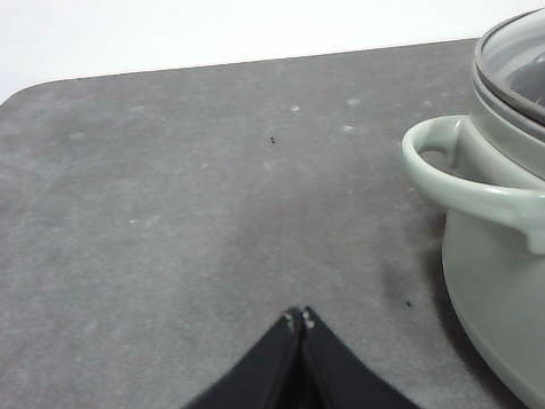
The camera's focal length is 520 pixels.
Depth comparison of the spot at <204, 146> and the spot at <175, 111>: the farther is the spot at <175, 111>.
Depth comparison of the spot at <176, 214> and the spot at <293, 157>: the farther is the spot at <293, 157>.
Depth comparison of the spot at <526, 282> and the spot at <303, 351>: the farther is the spot at <526, 282>.
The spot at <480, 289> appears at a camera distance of 0.220 m.
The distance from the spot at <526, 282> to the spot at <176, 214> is 0.287 m.
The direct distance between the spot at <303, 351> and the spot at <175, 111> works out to 0.545 m.
